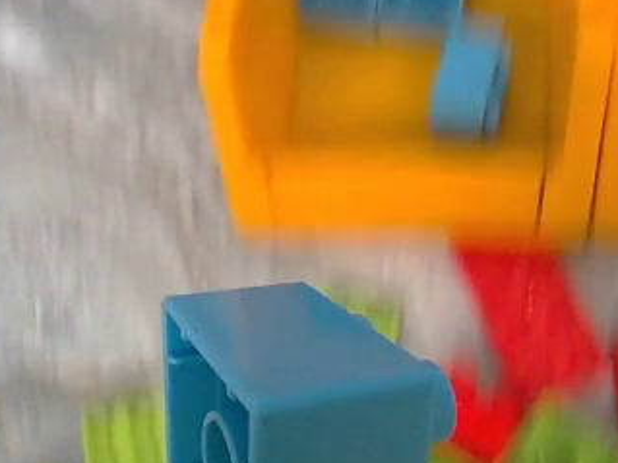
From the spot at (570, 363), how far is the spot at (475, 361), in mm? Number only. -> 36
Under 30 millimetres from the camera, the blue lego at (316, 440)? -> no
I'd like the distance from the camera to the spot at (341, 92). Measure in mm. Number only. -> 304
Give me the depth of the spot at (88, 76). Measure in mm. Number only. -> 334
